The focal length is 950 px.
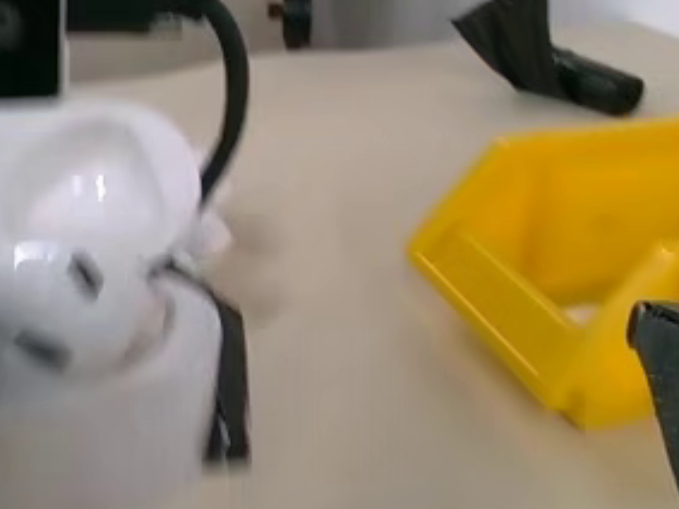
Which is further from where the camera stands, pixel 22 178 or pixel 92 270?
pixel 22 178

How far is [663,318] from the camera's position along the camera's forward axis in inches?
4.05

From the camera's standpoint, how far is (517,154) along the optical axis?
0.422 meters

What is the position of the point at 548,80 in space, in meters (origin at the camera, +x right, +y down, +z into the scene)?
(0.156, -0.131, 0.732)

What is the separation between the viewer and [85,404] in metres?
0.109

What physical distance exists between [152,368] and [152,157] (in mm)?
55

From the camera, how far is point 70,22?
197 millimetres

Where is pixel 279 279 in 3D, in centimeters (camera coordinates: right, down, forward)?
(-2.9, 1.2, 44.6)

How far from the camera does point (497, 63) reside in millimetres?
752

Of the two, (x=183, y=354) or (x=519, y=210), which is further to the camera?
(x=519, y=210)

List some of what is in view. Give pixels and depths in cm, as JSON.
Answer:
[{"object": "earbud", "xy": [51, 298], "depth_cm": 10.5}]

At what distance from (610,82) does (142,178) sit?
1.964 ft

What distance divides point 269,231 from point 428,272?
107 millimetres

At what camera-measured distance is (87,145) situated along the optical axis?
162 millimetres

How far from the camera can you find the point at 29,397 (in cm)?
10.6

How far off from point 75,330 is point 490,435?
0.844ft

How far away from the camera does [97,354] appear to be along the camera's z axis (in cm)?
10.9
